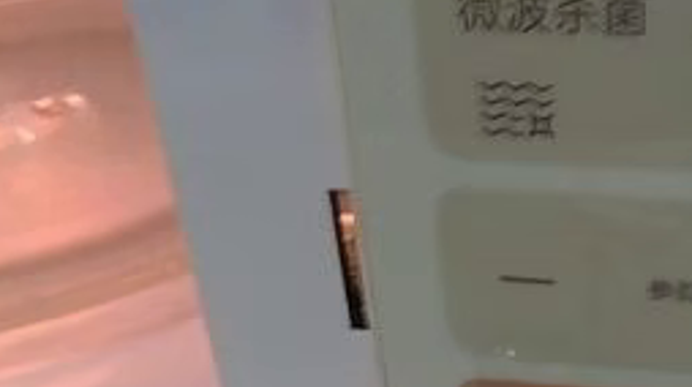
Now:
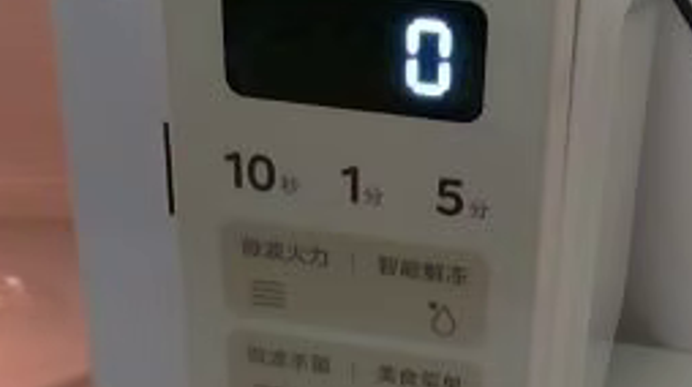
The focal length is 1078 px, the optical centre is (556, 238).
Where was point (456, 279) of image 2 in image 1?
out of view
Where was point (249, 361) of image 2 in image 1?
[463, 28]
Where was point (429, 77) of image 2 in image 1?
out of view
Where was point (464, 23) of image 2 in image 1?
out of view
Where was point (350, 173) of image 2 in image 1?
out of view
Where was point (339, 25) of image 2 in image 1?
out of view
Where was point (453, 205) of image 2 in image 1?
out of view
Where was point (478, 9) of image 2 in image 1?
out of view
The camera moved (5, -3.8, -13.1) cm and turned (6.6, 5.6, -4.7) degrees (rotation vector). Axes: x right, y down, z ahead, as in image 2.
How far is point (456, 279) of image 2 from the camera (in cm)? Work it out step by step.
Match in image 1: out of view, so can't triangulate
Depth by eye ≈ 22.6 cm
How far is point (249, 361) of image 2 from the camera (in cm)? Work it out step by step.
Match in image 1: (463, 28)
Lens distortion: small
Corrected for the turn = (463, 28) rotated by (-6.6, -5.6, 4.7) degrees = (370, 142)
Parallax in y = 142 - 361 = -219 px
Pixels from centre = 142 - 238 = -96 px
Depth = (focal length · move down - pixels from centre · move ahead) / parallax = (1078 · (-3.8) - (-96) · (-13.1)) / (-219) = (-4096.4 - 1257.6) / (-219) = -5354 / (-219) = 24.4 cm
